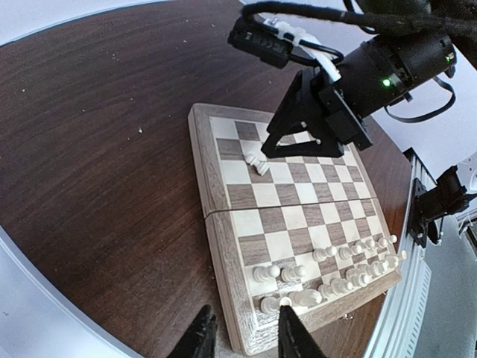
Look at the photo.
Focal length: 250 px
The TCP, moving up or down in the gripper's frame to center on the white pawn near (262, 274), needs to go 3 inches down.
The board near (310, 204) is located 9 inches from the end effector's fingertips.
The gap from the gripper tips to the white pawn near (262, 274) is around 5 inches.
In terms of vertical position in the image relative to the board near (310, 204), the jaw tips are further down.
